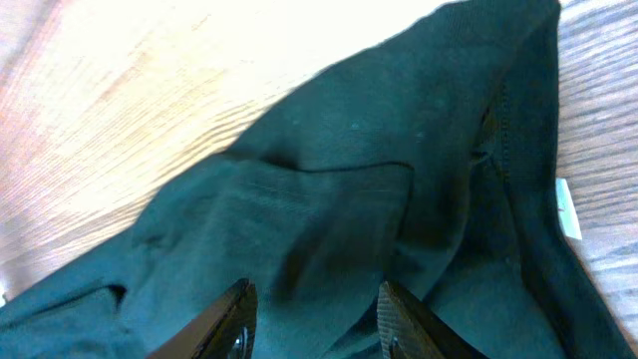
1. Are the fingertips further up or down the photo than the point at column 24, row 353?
Up.
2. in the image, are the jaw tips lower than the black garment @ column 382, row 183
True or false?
True.
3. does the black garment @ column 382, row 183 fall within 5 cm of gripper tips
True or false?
False.
